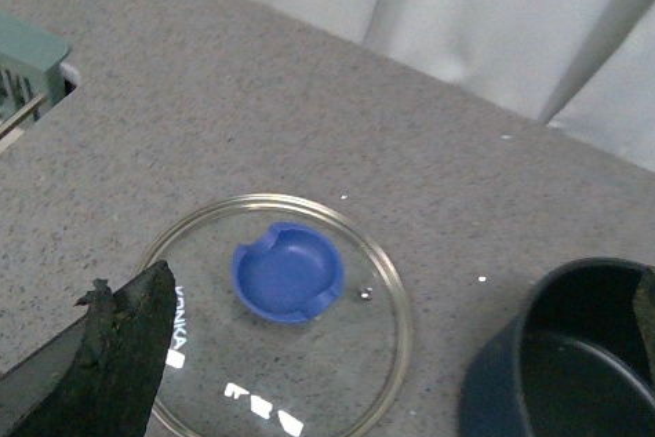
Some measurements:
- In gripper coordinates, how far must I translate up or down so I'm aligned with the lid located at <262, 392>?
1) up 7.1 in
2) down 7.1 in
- 2
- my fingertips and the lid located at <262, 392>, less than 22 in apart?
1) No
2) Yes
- 2
